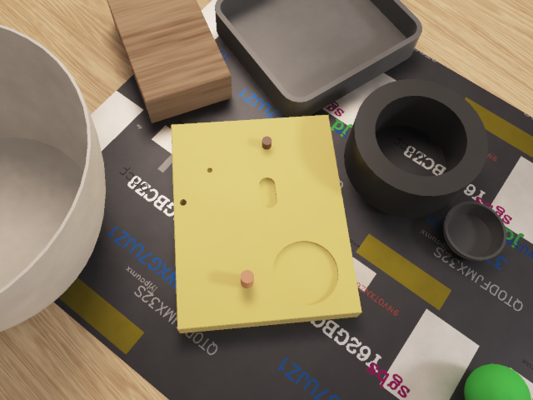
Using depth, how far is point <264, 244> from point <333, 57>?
Around 208 mm
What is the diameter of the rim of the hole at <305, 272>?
Around 52 mm
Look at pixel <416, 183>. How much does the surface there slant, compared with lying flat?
Around 0°
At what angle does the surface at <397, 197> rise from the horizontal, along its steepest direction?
Around 90°
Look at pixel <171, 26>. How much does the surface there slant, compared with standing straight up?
Around 90°
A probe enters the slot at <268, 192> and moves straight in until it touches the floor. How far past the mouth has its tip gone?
Around 4 mm
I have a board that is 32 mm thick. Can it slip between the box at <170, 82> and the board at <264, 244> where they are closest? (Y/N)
N
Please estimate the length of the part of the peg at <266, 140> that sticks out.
Around 9 mm
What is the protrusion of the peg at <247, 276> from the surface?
Around 17 mm
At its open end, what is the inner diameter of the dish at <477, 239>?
Around 47 mm
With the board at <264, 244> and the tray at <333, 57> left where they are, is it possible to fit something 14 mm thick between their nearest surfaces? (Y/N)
N
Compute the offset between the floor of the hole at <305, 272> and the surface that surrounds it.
Around 3 mm
